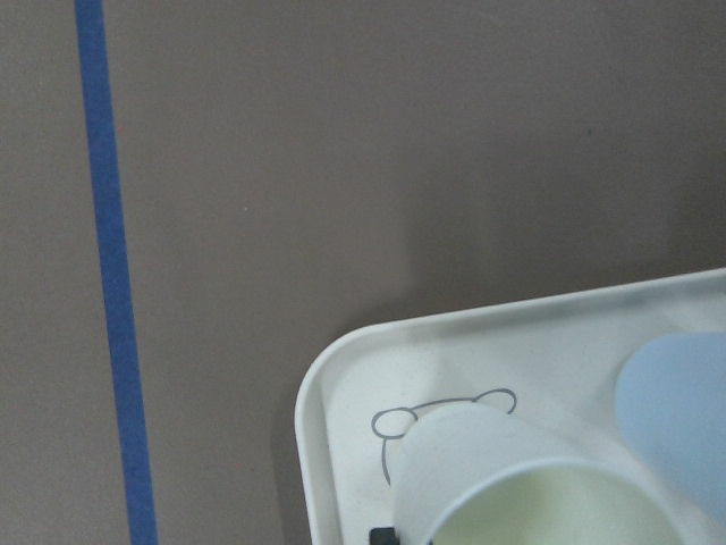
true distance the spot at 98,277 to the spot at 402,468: 138mm
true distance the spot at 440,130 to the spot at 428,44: 35mm
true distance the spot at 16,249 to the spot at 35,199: 20mm
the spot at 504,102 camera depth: 217mm
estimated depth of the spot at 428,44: 213mm
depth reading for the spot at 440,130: 214mm
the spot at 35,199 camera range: 195mm
